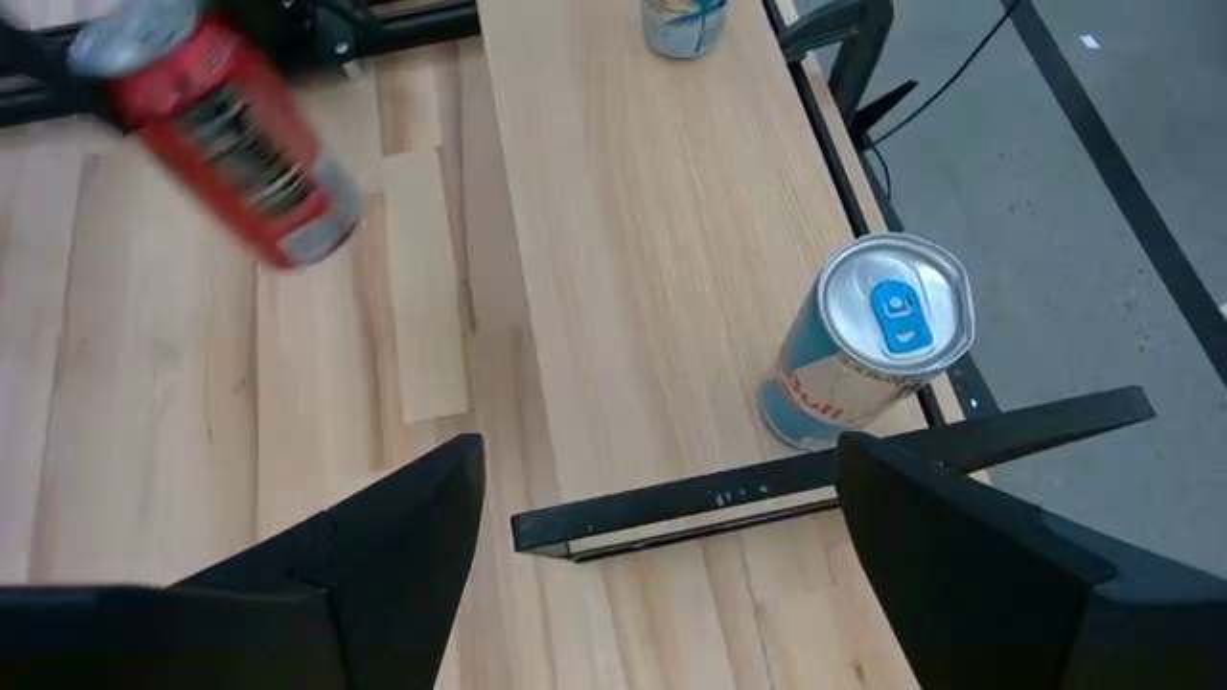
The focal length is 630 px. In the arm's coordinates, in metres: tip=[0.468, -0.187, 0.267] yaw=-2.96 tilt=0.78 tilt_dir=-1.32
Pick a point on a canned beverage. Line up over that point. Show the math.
Canned beverage: at (206, 106)
Going straight down, the gripper lands at: (664, 526)
Gap right in the image ≈ -0.179 m
Gap up in the image ≈ 0.160 m
Image right, in the arm's axes = (cos(yaw), sin(yaw)) = (cos(-2.96), sin(-2.96)) = (-0.984, -0.181)
Image up, in the arm's axes = (-sin(yaw), cos(yaw)) = (0.181, -0.984)
Move = gap right * image right + gap up * image up = -0.179 * (-0.984, -0.181) + 0.160 * (0.181, -0.984) = (0.205, -0.125) m
Goal = tip + move = (0.468, -0.187) + (0.205, -0.125) = (0.673, -0.312) m
Distance to move = sqrt(0.205^2 + (-0.125)^2) = 0.240 m
Lined up before the move (within 0.02 m)? 0.240 >= 0.02, so no
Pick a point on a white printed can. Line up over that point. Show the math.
White printed can: at (679, 37)
Going straight down, the gripper lands at: (664, 526)
Gap right in the image ≈ 0.020 m
Gap up in the image ≈ 0.317 m
Image right, in the arm's axes = (cos(yaw), sin(yaw)) = (cos(-2.96), sin(-2.96)) = (-0.984, -0.181)
Image up, in the arm's axes = (-sin(yaw), cos(yaw)) = (0.181, -0.984)
Move = gap right * image right + gap up * image up = 0.020 * (-0.984, -0.181) + 0.317 * (0.181, -0.984) = (0.038, -0.316) m
Goal = tip + move = (0.468, -0.187) + (0.038, -0.316) = (0.506, -0.503) m
Distance to move = sqrt(0.038^2 + (-0.316)^2) = 0.318 m
Lined up before the move (within 0.02 m)? 0.318 >= 0.02, so no
